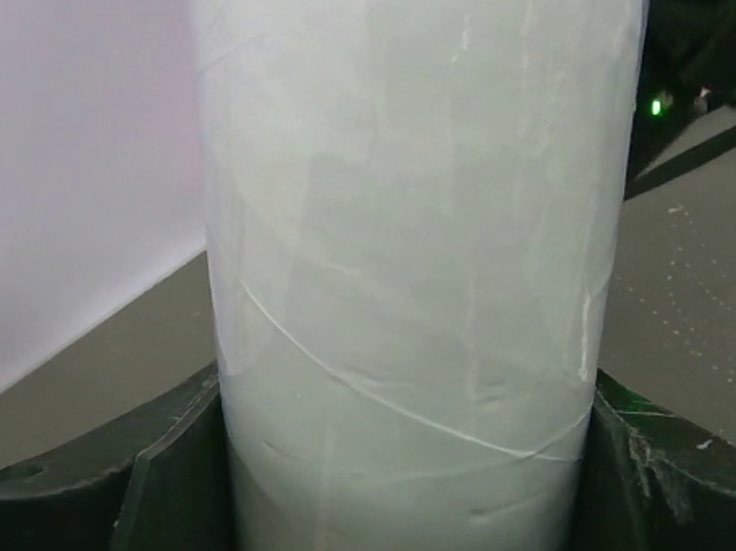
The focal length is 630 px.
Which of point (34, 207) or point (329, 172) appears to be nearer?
point (329, 172)

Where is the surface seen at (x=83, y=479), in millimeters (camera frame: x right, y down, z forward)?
(-32, 23, 71)

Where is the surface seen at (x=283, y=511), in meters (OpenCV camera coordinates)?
(-0.012, 0.033, 0.090)

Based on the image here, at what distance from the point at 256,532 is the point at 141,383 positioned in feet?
1.76

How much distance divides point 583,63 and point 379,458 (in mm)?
53

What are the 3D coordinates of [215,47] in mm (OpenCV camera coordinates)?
(-17, -26, 72)

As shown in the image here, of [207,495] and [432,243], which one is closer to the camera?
[432,243]

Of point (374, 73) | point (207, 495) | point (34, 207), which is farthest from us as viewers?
point (34, 207)

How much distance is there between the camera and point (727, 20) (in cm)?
20.8

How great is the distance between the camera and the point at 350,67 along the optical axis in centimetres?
6.5

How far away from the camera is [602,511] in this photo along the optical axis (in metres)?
0.09

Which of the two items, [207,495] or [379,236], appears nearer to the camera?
[379,236]

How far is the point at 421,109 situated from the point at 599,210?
2.8 centimetres

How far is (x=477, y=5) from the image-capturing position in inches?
2.47

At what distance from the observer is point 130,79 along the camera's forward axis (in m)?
0.65

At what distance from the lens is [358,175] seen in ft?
0.22

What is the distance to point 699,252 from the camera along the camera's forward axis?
48.5 cm

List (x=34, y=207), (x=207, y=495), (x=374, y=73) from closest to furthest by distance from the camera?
(x=374, y=73)
(x=207, y=495)
(x=34, y=207)

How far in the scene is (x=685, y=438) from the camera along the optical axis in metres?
0.09

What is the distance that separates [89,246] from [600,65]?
69.8 cm

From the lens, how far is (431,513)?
82 mm

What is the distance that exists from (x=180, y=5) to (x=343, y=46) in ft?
2.16
